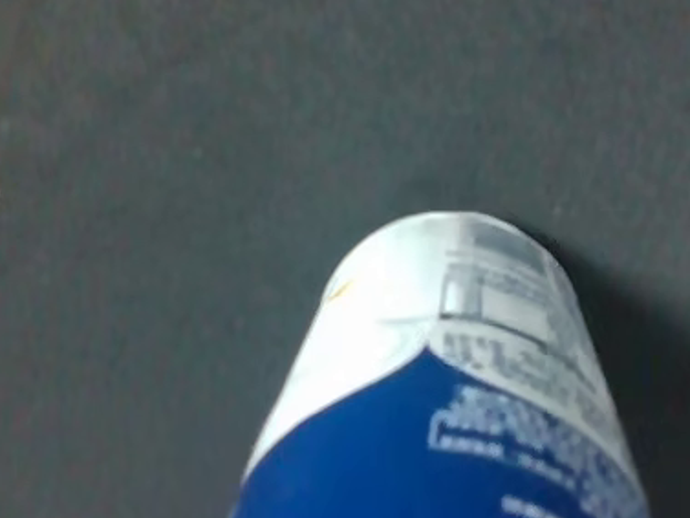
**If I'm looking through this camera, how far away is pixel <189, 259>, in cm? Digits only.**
22.9

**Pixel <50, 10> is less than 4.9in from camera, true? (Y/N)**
N.

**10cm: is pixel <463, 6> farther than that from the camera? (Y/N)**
Y.

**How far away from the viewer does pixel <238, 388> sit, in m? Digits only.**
0.234

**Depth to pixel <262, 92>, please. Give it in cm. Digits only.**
22.0

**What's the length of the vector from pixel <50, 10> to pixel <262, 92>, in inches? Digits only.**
1.7

